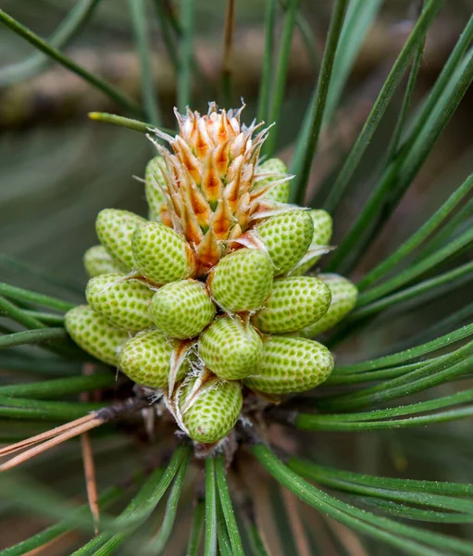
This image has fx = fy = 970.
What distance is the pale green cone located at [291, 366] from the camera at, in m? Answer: Looks like 0.12 m.
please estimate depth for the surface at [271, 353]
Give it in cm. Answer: The surface at [271, 353] sits about 13 cm away.
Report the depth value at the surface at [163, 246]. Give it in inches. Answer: Looks like 5 in.
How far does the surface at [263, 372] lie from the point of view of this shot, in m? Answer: Looks like 0.13 m.
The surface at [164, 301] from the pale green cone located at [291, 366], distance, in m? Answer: Roughly 0.02 m.
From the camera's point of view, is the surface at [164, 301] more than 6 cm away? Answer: Yes.
